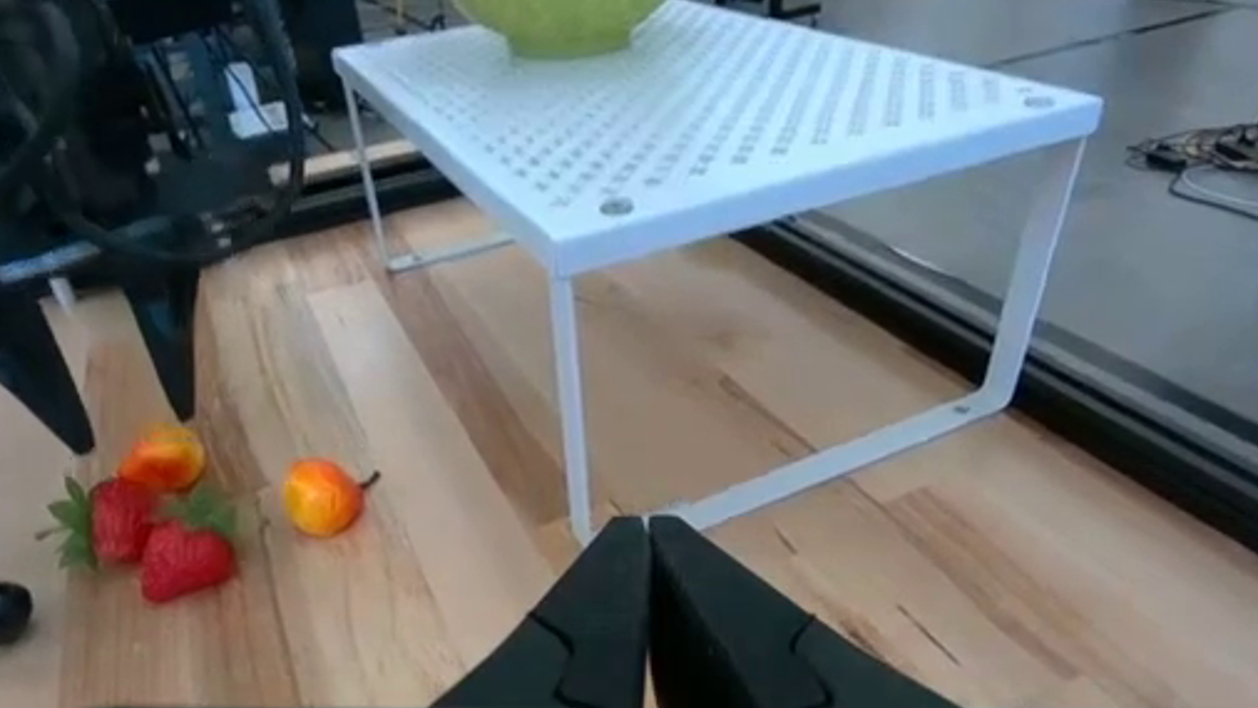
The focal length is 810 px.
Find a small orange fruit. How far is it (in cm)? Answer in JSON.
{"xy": [324, 493], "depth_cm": 32.7}
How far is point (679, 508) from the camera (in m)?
0.333
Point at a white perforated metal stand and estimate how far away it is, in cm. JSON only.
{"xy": [637, 150], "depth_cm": 28.4}
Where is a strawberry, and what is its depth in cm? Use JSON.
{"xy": [190, 560], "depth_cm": 30.3}
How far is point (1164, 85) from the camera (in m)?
3.536
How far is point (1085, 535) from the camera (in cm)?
30.6
